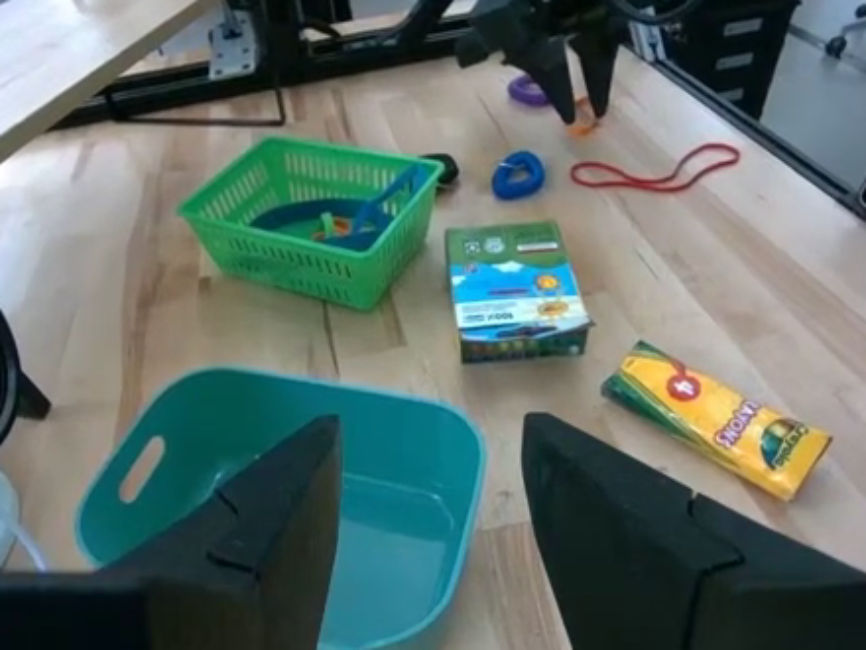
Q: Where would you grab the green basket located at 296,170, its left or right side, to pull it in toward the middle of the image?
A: Right.
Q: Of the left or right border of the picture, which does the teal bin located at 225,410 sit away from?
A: Right.
